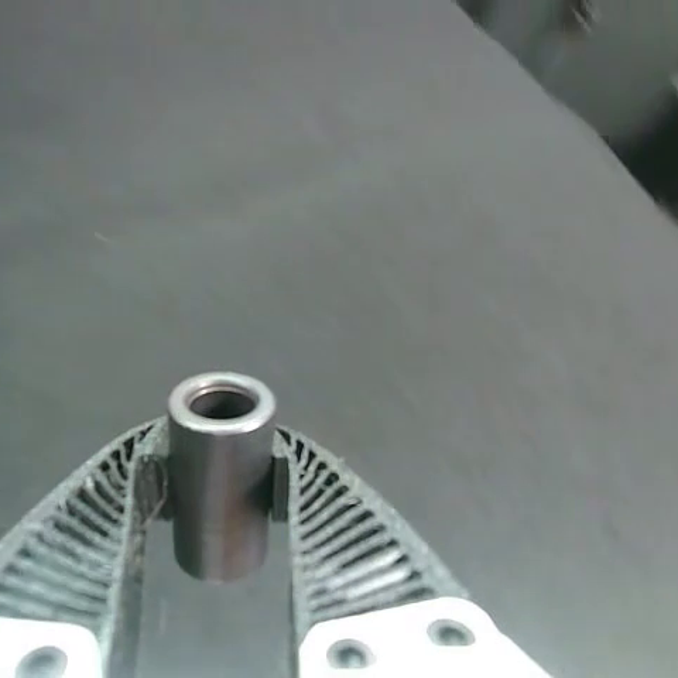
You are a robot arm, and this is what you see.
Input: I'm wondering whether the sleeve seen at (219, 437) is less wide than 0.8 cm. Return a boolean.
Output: false
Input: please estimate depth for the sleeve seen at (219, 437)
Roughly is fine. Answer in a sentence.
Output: Along the camera's viewing axis, the sleeve seen at (219, 437) is 11 cm out.
